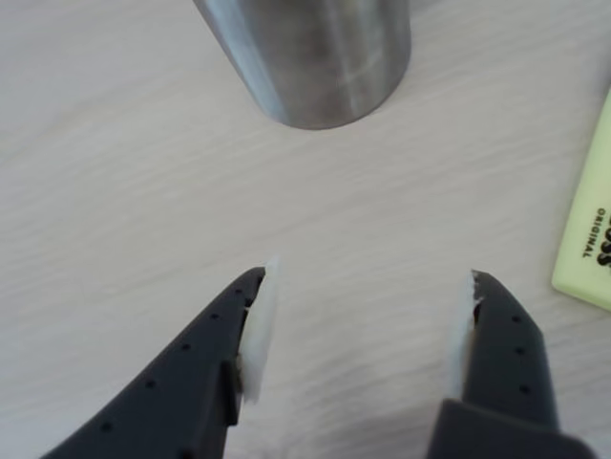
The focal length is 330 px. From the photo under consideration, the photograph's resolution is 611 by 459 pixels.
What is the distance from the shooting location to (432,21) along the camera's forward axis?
19.4 centimetres

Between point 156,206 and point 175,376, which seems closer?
point 175,376

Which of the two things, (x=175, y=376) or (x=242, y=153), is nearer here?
(x=175, y=376)

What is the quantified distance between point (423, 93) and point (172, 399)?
0.193m

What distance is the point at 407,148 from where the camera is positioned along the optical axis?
177 mm

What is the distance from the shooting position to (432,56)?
0.187 metres

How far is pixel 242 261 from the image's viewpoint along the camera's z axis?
183mm

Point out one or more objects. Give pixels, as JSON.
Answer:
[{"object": "yellow pen", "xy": [590, 229]}, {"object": "counter", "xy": [114, 171]}]

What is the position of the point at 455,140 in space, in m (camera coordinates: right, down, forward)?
(0.092, -0.057, 0.172)

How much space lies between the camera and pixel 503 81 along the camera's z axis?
0.174 metres

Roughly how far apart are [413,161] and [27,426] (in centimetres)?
26.2

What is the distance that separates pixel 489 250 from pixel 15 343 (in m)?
0.273

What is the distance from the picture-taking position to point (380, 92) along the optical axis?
0.595 ft

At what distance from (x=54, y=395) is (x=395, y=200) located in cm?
21.8

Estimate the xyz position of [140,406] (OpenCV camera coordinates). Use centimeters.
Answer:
(-2.8, 3.2, 6.8)

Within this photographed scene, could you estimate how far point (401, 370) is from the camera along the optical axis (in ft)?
0.491

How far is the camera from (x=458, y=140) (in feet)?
0.563
